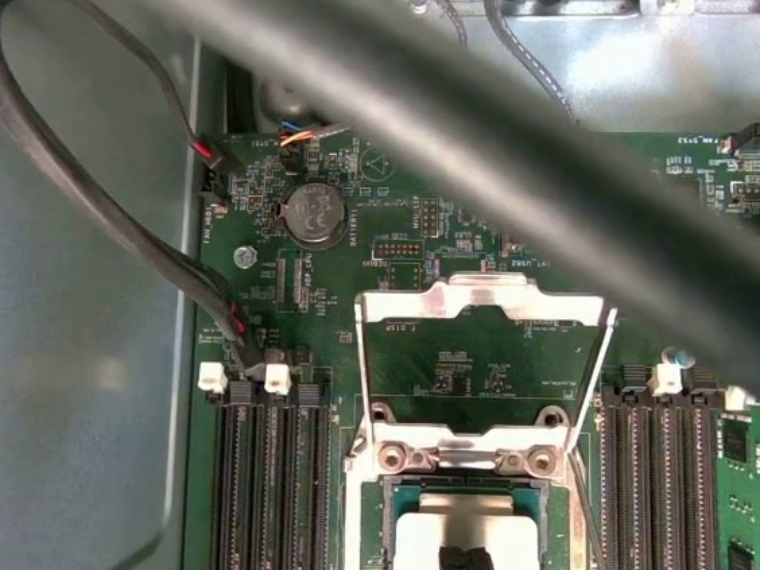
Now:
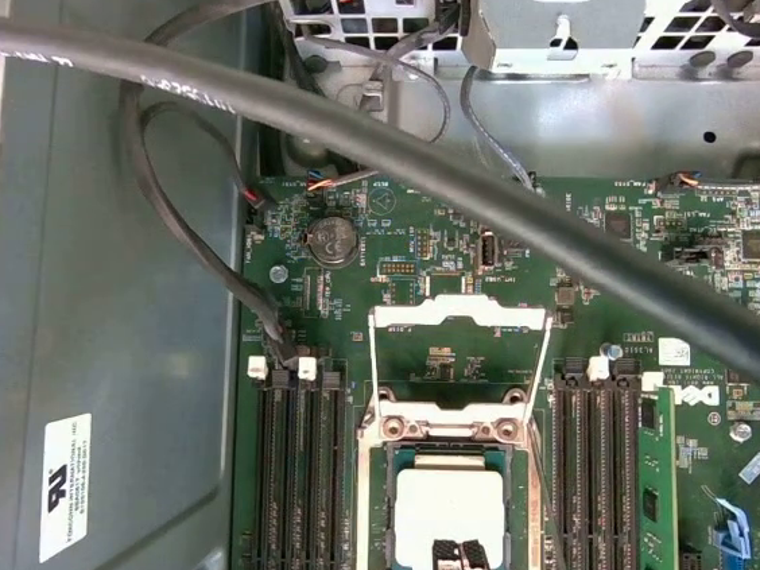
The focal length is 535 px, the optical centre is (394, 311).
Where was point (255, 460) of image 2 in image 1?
[212, 497]
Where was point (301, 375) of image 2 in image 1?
[269, 387]
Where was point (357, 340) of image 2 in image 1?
[345, 342]
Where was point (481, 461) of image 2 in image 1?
[508, 502]
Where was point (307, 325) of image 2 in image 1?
[282, 322]
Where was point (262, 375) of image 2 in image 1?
[217, 387]
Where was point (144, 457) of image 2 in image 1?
[17, 513]
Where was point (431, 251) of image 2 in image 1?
[442, 227]
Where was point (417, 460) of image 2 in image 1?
[422, 500]
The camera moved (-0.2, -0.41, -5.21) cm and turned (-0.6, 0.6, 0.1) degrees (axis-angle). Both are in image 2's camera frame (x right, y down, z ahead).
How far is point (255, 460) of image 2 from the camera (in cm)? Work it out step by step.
In image 1: (212, 497)
Lens distortion: small
Corrected for the turn = (212, 497) rotated by (0.6, -0.6, -0.1) degrees = (207, 492)
Shift in x = 207 - 255 = -48 px
Pixels from centre = 207 - 394 = -187 px
Depth = (focal length * move right - pixels from centre * move ahead) / shift = (535 * (-0.2) - (-187) * (-5.21)) / (-48) = (-107 - 974.27) / (-48) = -1081.27 / (-48) = 22.5 cm
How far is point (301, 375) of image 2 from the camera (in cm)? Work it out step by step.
In image 1: (269, 387)
Lens distortion: small
Corrected for the turn = (269, 387) rotated by (0.6, -0.6, -0.1) degrees = (263, 382)
Shift in x = 263 - 301 = -38 px
Pixels from centre = 263 - 394 = -131 px
Depth = (focal length * move right - pixels from centre * move ahead) / shift = (535 * (-0.2) - (-131) * (-5.21)) / (-38) = (-107 - 682.51) / (-38) = -789.51 / (-38) = 20.8 cm
